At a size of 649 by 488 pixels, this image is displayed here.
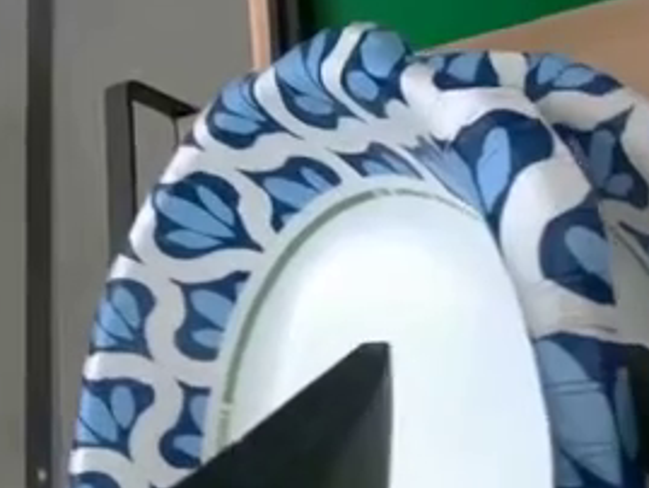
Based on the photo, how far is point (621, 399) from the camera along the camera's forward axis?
9.2 cm

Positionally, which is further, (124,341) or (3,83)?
(3,83)

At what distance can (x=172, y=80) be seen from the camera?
5.333ft

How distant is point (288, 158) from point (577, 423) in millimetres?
131

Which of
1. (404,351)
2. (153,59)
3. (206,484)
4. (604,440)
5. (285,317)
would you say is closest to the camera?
(206,484)

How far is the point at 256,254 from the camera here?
0.224m

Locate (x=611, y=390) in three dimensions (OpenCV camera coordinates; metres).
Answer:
(0.035, 0.018, 0.091)

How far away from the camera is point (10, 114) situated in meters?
1.826

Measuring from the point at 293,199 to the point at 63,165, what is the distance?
1.614m

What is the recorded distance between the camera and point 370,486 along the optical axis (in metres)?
0.086

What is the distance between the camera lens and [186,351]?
22.8 cm

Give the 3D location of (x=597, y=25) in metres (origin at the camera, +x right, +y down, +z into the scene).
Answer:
(0.081, -0.065, 0.222)

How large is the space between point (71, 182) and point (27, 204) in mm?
124

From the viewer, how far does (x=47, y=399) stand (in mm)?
1669

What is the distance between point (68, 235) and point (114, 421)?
1547 mm

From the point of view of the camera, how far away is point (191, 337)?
0.228 metres

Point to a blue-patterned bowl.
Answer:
(449, 305)

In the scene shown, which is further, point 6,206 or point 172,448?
point 6,206
